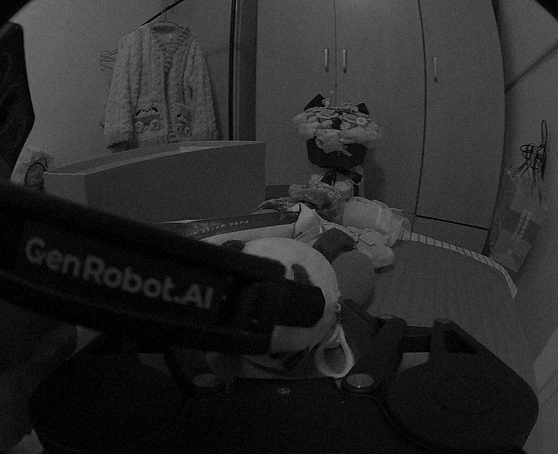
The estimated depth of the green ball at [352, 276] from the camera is 189 millimeters.
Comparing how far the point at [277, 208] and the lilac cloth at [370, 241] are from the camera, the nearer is the lilac cloth at [370, 241].
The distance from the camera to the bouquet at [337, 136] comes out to 679 millimeters.
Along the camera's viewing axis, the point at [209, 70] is 1091 millimeters out.
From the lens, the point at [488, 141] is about 687 millimeters away.
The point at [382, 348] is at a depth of 74 millimeters.
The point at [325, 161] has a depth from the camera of 754 millimeters.
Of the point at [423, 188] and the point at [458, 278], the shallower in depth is the point at [458, 278].
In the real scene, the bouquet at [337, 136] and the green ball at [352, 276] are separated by 601 millimeters, point to point.
